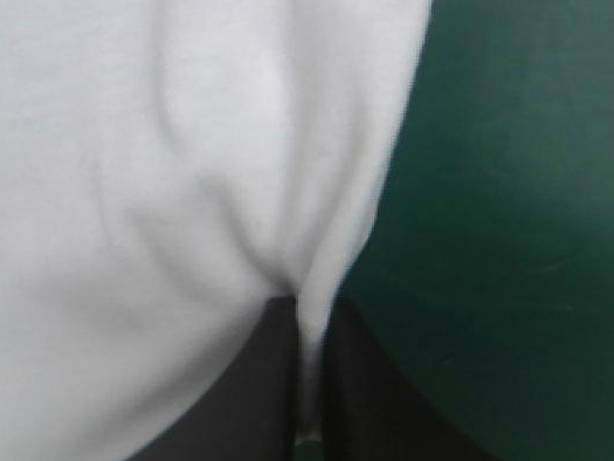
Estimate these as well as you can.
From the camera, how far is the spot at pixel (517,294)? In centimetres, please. 10.7
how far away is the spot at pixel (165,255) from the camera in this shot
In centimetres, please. 12.2
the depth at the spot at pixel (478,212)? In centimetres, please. 10.4
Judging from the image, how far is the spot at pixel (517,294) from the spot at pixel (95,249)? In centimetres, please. 8.6
